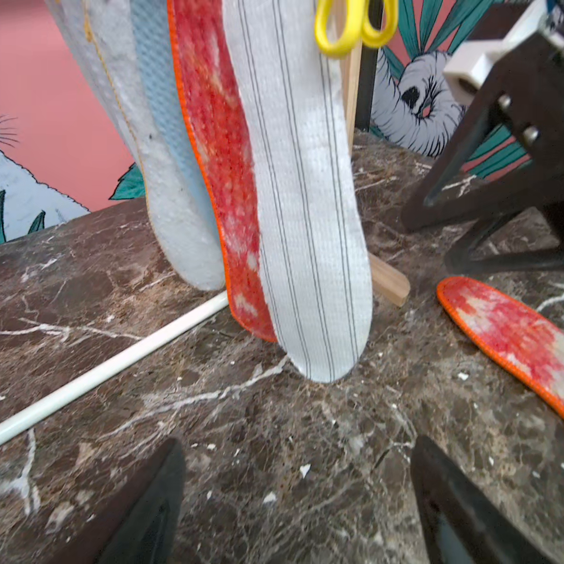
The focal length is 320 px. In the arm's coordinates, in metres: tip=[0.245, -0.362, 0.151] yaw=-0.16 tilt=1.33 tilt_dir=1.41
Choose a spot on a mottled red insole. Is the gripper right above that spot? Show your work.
Mottled red insole: at (544, 355)
Where the gripper would land: (299, 558)
Gap right in the picture: about 0.210 m
Gap up in the picture: about 0.120 m
Picture right, in the arm's axes = (cos(yaw), sin(yaw)) = (cos(-0.16), sin(-0.16)) = (0.987, -0.159)
Picture up, in the arm's axes = (-sin(yaw), cos(yaw)) = (0.159, 0.987)
Move = gap right * picture right + gap up * picture up = 0.210 * (0.987, -0.159) + 0.120 * (0.159, 0.987) = (0.226, 0.085) m
Goal = tip + move = (0.245, -0.362) + (0.226, 0.085) = (0.471, -0.277) m
Distance to move = sqrt(0.226^2 + 0.085^2) = 0.241 m
Lined up (within 0.02 m)? 0.241 >= 0.02, so no
